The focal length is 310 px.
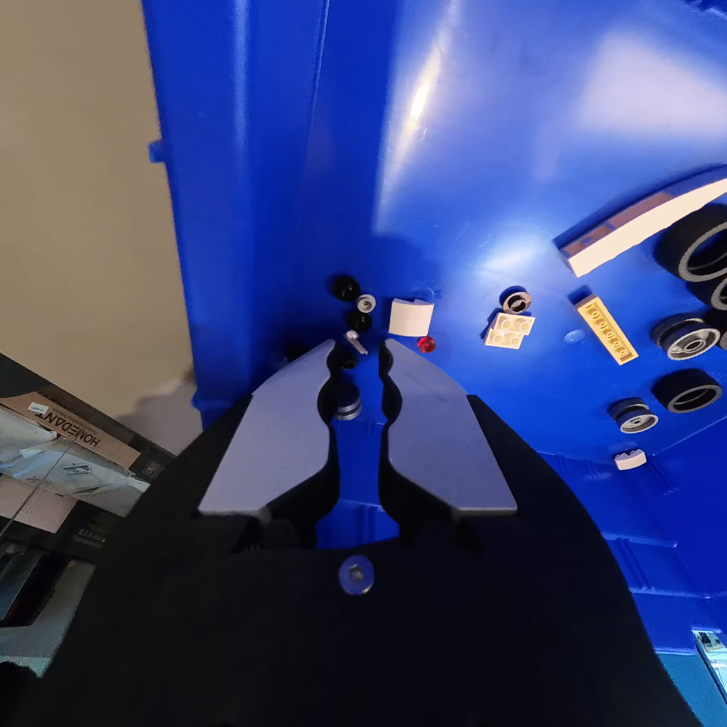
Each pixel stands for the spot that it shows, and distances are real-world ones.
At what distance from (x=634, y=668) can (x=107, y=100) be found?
168 mm

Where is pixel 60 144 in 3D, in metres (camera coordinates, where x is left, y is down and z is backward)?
(0.093, -0.067, -0.094)

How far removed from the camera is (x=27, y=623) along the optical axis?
1.78 meters

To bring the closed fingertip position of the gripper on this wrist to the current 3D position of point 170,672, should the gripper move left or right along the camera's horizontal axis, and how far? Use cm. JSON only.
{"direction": "left", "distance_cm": 2.5}

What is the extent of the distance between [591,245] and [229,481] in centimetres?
13.1

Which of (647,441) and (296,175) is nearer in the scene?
(296,175)

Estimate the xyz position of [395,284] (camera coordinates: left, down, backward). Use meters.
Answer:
(-0.013, -0.032, -0.124)

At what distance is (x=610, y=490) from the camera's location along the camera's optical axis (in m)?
0.21

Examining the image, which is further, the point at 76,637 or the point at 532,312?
the point at 532,312

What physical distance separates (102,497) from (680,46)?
8.208 feet

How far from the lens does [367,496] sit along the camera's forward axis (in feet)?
0.53

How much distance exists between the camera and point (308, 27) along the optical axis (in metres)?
0.07

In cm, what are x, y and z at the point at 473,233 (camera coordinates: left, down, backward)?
(-4.0, -4.7, -11.0)

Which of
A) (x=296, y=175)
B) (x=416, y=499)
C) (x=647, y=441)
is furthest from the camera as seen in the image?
(x=647, y=441)

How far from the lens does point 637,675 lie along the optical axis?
0.140 ft

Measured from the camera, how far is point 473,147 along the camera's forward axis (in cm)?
9.2

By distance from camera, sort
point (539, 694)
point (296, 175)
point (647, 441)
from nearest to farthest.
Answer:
point (539, 694) → point (296, 175) → point (647, 441)

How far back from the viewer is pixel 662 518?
20.1 centimetres

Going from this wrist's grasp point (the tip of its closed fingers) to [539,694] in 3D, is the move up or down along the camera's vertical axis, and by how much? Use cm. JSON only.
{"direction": "down", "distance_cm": 5.0}

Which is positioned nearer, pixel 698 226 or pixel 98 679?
pixel 98 679

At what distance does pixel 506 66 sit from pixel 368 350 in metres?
0.10

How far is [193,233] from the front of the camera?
0.206 feet

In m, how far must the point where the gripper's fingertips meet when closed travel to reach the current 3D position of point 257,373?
0.06

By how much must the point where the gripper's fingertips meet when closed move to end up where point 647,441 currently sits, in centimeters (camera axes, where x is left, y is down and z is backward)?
(-18.8, 6.0, -5.6)

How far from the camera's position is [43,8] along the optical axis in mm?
75

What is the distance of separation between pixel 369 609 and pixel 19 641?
10.182 ft

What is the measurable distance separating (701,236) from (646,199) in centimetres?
2.1
